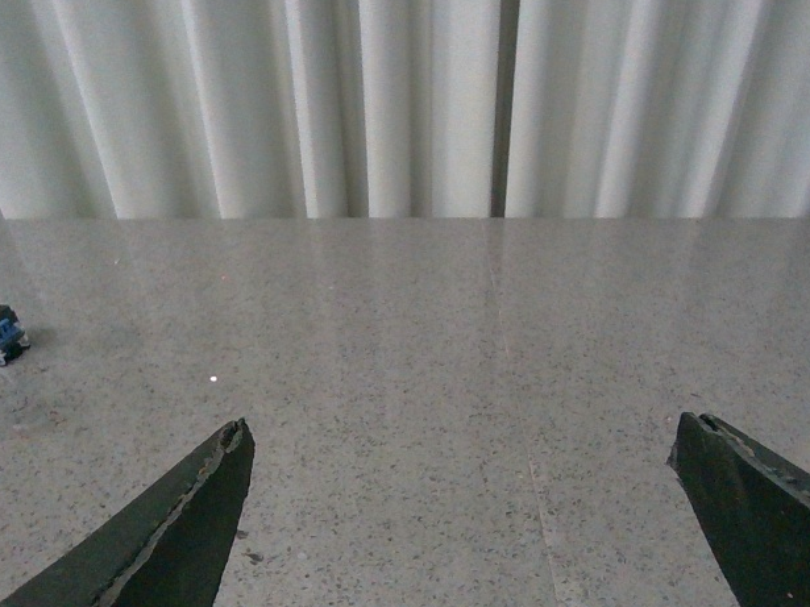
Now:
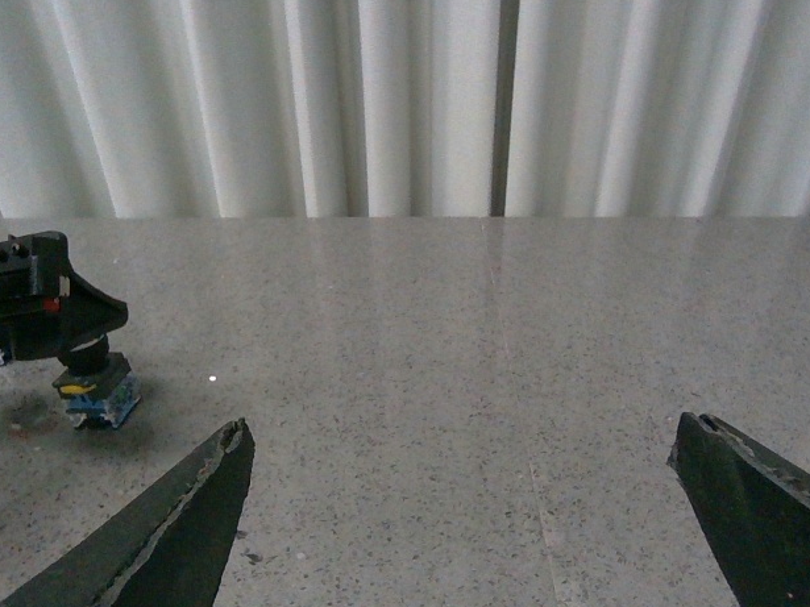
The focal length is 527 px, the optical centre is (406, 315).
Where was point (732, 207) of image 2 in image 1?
[732, 208]
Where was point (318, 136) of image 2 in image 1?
[318, 137]
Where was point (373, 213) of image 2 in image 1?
[373, 214]
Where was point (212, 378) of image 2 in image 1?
[213, 378]
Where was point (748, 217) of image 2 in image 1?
[748, 219]
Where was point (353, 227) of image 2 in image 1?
[354, 228]
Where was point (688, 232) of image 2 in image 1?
[687, 233]
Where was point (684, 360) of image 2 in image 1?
[683, 360]
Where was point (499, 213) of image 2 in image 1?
[500, 215]
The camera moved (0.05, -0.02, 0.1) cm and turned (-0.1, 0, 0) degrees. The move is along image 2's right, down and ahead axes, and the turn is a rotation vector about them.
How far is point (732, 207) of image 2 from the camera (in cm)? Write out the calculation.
Same point in image 1: (732, 208)
Lens distortion: small
Without the rotation = (732, 208) rotated by (0.1, 0, 0) degrees = (732, 207)
Shift in x = 732 - 732 = 0 px, too small to triangulate
Depth ≈ 67.4 cm
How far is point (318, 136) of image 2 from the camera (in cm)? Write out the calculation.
Same point in image 1: (318, 137)
Lens distortion: small
Without the rotation = (318, 137) rotated by (0.1, 0, 0) degrees = (318, 136)
Shift in x = 318 - 318 = 0 px, too small to triangulate
Depth ≈ 63.8 cm
